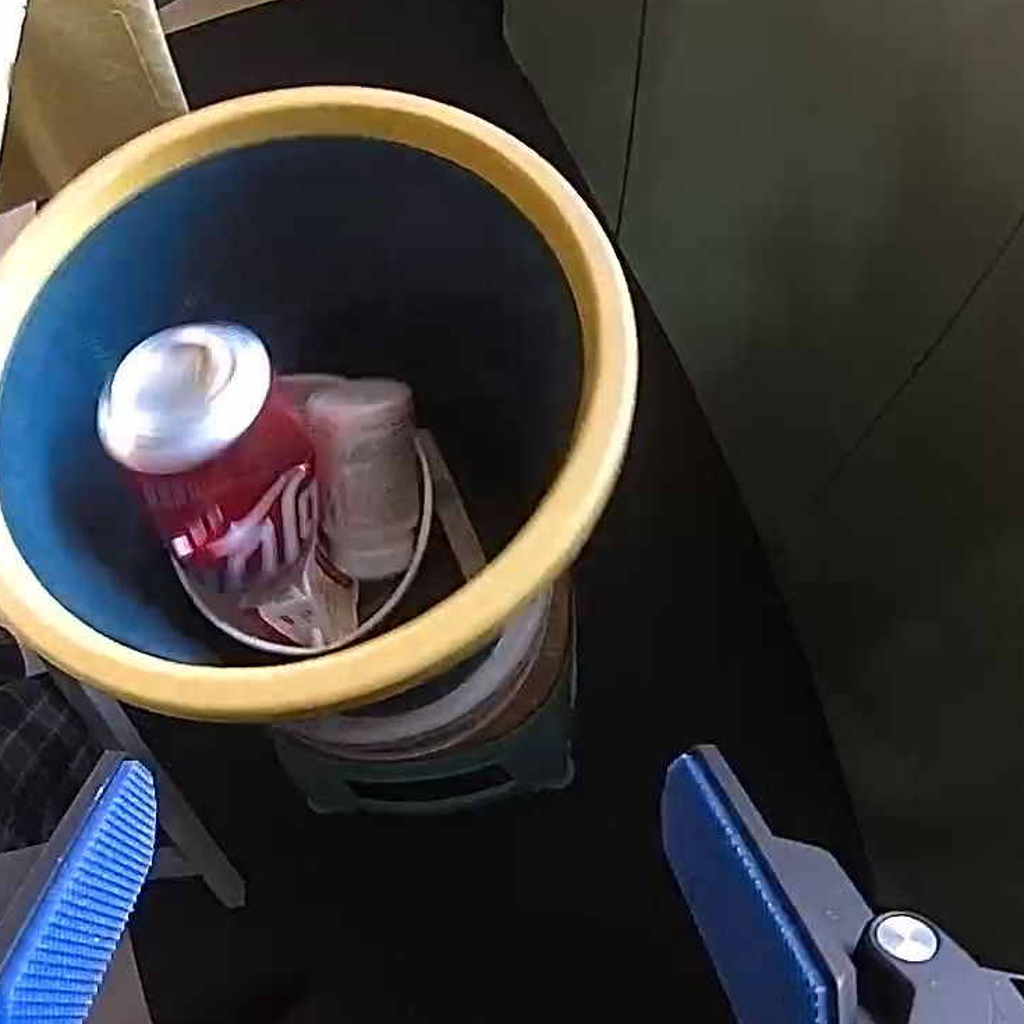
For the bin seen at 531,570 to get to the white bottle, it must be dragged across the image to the left.
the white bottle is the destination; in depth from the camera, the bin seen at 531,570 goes farther
